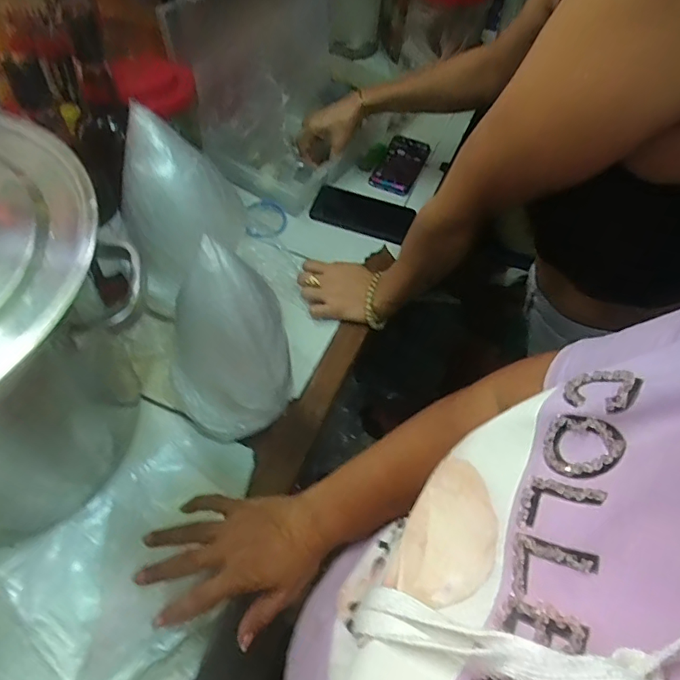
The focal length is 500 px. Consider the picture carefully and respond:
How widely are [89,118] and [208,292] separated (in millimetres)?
338

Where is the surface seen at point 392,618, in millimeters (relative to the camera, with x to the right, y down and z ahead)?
(24, 128, 231)

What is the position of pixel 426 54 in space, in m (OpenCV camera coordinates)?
(0.173, -0.574, 1.015)

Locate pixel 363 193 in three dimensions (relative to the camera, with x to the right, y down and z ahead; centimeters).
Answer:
(4.0, -25.4, 87.4)

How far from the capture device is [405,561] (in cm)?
25.3

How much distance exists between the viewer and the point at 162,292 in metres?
0.63

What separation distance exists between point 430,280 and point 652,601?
0.51 m

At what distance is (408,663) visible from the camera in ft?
0.72

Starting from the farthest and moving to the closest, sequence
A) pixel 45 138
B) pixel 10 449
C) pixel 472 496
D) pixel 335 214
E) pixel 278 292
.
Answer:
pixel 335 214, pixel 278 292, pixel 10 449, pixel 45 138, pixel 472 496

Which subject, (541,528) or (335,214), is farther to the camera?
(335,214)

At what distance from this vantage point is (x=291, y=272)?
75.9 centimetres

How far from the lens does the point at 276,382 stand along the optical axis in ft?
1.63

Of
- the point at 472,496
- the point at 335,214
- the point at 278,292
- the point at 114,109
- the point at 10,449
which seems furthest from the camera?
the point at 335,214

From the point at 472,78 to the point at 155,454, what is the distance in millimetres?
733

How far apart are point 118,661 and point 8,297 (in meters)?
0.35

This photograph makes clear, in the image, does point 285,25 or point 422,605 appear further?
point 285,25

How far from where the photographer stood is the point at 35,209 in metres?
0.37

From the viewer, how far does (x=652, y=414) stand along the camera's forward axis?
0.23 metres

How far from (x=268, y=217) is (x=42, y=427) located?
1.625ft

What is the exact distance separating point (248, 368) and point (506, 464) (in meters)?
0.28

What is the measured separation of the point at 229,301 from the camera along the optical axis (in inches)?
16.92

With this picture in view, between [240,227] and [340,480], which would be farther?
[240,227]

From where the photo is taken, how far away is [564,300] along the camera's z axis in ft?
1.91
